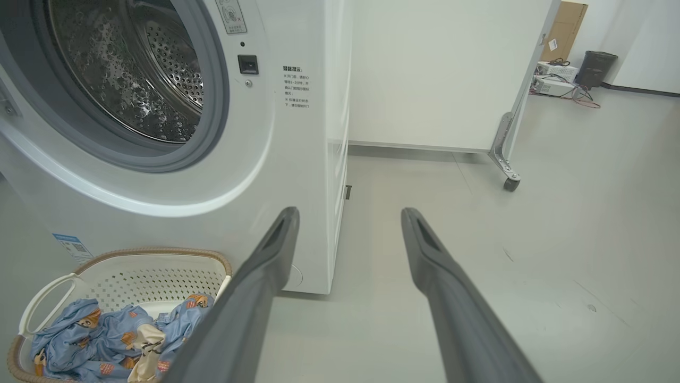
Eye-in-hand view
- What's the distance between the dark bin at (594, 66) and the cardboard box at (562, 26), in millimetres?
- Around 446 millimetres.
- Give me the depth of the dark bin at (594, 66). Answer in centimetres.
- I'd estimate 214.2 centimetres.
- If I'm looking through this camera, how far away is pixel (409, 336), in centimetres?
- Its depth is about 48.5 centimetres.
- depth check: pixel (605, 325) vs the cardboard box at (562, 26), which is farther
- The cardboard box at (562, 26) is farther.
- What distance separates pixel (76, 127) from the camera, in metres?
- Close to 0.366 metres.
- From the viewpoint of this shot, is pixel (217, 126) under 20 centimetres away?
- no
